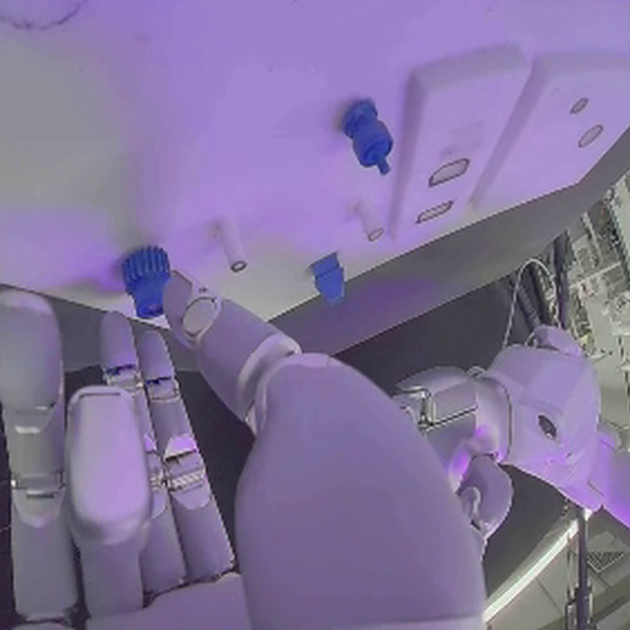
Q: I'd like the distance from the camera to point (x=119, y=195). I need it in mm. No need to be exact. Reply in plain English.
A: Point (x=119, y=195) appears at a camera distance of 88 mm.
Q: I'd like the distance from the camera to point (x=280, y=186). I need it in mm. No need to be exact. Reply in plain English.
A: Point (x=280, y=186) appears at a camera distance of 129 mm.
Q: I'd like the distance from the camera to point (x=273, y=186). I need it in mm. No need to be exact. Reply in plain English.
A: Point (x=273, y=186) appears at a camera distance of 128 mm.
